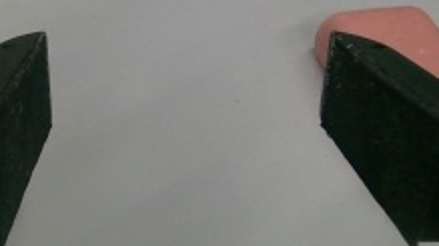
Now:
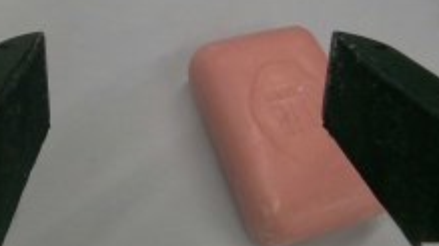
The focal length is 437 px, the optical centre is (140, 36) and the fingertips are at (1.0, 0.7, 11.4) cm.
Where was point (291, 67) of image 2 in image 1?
[413, 35]
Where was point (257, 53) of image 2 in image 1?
[381, 23]
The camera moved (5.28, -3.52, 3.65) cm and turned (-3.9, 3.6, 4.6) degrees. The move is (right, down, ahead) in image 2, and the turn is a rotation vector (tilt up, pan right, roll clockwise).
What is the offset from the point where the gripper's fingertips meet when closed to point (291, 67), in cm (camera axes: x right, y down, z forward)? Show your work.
In image 1: (413, 35)
Lens distortion: small
With the camera's turn undone = (413, 35) rotated by (3.9, -3.6, -4.6) degrees = (375, -14)
Disparity in x = 375 - 291 = 84 px
Pixels from centre = 375 - 140 = 235 px
Depth = (focal length * move right - pixels from centre * move ahead) / disparity = (437 * 5.28 - 235 * 3.65) / 84 = (2307.36 - 857.75) / 84 = 1449.61 / 84 = 17.3 cm
Right of the camera = (x - centre x) * depth / focal length = (291 - 140) * 17.3 / 437 = 6.0 cm
Down from the camera = (y - centre y) * depth / focal length = (67 - 36) * 17.3 / 437 = 1.2 cm
Offset = (right, down, depth) - fingertips = (6.0, 1.2, 17.3) - (1.0, 0.7, 11.4) = (5.0, 0.5, 5.9) cm
Would closing now pinch that exact spot? no
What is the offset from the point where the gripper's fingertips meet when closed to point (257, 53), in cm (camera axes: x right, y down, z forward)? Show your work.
In image 1: (381, 23)
Lens distortion: small
With the camera's turn undone = (381, 23) rotated by (3.9, -3.6, -4.6) degrees = (345, -24)
Disparity in x = 345 - 257 = 88 px
Pixels from centre = 345 - 140 = 205 px
Depth = (focal length * move right - pixels from centre * move ahead) / disparity = (437 * 5.28 - 205 * 3.65) / 88 = (2307.36 - 748.25) / 88 = 1559.11 / 88 = 17.7 cm
Right of the camera = (x - centre x) * depth / focal length = (257 - 140) * 17.7 / 437 = 4.7 cm
Down from the camera = (y - centre y) * depth / focal length = (53 - 36) * 17.7 / 437 = 0.7 cm
Offset = (right, down, depth) - fingertips = (4.7, 0.7, 17.7) - (1.0, 0.7, 11.4) = (3.7, 0.0, 6.3) cm
Would closing now pinch that exact spot? no
